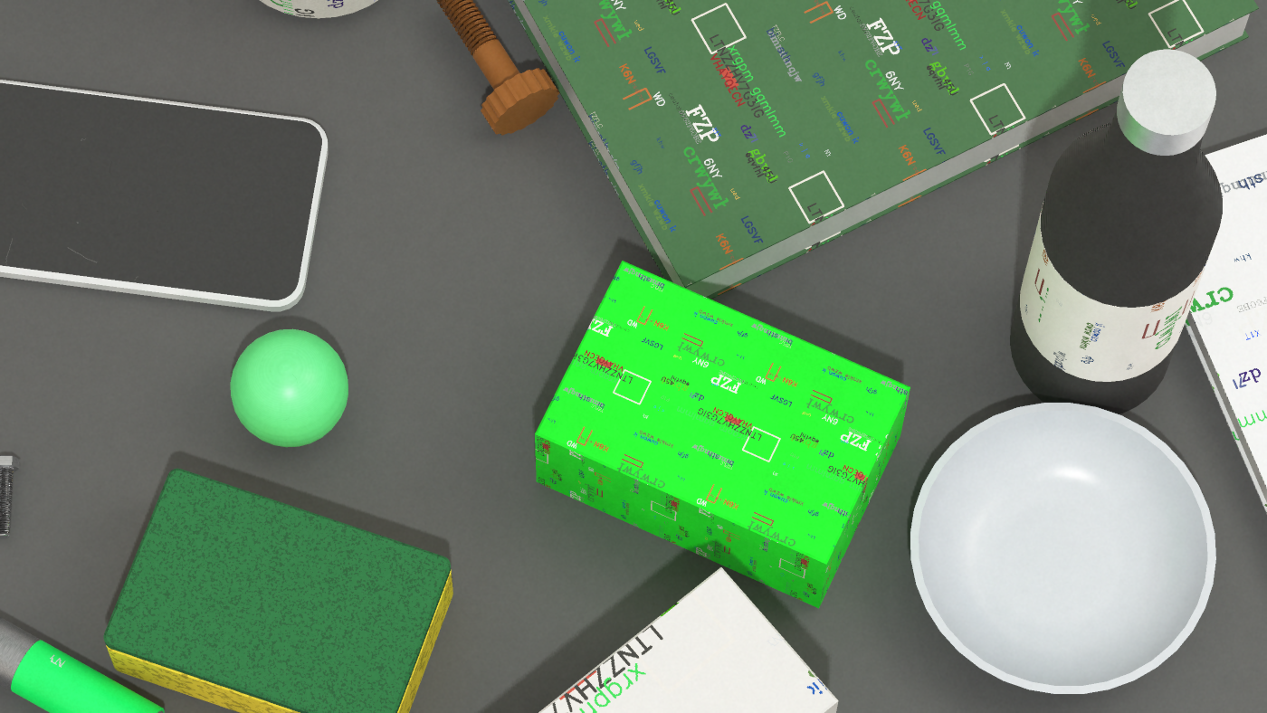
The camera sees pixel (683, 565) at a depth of 1.6 metres.
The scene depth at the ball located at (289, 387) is 1.6 metres.
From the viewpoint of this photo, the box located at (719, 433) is 1.5 metres away.
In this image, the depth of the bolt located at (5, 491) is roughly 1.6 metres.
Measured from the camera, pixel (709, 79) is 1.6 metres away.
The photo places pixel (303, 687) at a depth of 1.5 metres.
